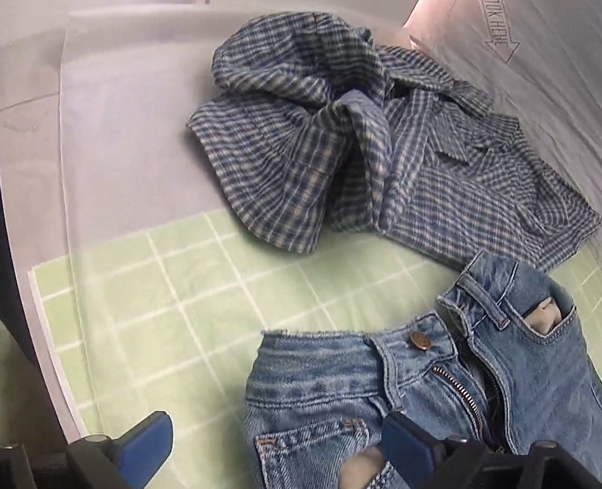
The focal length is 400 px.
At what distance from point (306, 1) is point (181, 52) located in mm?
231

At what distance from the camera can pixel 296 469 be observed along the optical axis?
182 millimetres

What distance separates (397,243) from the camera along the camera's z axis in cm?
35.4

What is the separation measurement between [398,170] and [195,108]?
7.90 inches

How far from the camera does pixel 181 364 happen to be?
0.230m

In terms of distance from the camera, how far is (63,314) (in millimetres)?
220

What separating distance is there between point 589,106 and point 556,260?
0.965 feet

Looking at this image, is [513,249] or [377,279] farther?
[513,249]

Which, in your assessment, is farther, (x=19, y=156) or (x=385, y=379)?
(x=19, y=156)

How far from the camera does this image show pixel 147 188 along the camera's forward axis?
11.64 inches

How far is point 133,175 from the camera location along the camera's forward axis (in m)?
0.298

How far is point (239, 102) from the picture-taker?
0.366 metres

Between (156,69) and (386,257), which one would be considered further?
(156,69)

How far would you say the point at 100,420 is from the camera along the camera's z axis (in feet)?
0.633

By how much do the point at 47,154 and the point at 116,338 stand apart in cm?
17.9

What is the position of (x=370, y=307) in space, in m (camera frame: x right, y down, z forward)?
(0.053, 0.047, 0.303)

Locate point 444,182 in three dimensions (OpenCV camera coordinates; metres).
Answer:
(0.142, -0.066, 0.383)

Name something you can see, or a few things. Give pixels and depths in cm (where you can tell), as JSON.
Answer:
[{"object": "green gridded mat", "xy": [170, 308], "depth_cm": 24.8}, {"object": "crumpled blue checked shirt", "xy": [359, 147]}, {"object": "faded denim jeans", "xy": [467, 373], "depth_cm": 26.6}]
